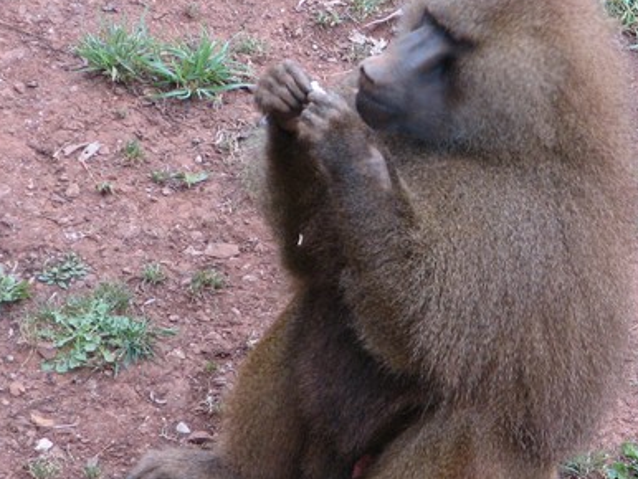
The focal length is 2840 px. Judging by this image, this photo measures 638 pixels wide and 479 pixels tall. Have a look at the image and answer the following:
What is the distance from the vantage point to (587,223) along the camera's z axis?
9259 millimetres

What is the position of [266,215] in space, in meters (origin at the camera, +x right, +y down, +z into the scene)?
(-0.18, -0.08, 10.02)

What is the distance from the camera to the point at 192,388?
1155 cm

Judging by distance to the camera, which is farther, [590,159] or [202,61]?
[202,61]

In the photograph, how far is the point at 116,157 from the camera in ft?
42.4

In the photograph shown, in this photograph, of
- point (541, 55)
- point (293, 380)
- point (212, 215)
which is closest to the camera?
point (541, 55)

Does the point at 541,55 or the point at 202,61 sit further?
the point at 202,61

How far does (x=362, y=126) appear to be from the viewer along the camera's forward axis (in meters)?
8.83

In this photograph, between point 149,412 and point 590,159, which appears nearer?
point 590,159

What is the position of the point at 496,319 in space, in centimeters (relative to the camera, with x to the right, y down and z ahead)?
(57, 26, 910)

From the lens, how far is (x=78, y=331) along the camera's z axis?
1137 centimetres

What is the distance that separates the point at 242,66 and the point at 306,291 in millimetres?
3641

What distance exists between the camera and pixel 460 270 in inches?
352

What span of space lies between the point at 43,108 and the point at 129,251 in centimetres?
107

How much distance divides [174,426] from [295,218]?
1.63m

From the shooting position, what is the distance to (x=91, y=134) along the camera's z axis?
513 inches

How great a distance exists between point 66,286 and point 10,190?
725mm

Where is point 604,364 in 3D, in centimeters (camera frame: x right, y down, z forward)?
(99, 43, 981)

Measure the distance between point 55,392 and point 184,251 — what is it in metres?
1.61

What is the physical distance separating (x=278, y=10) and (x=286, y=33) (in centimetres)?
22

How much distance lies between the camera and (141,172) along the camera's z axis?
510 inches

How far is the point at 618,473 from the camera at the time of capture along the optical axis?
11.5m

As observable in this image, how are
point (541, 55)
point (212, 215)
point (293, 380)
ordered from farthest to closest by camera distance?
1. point (212, 215)
2. point (293, 380)
3. point (541, 55)
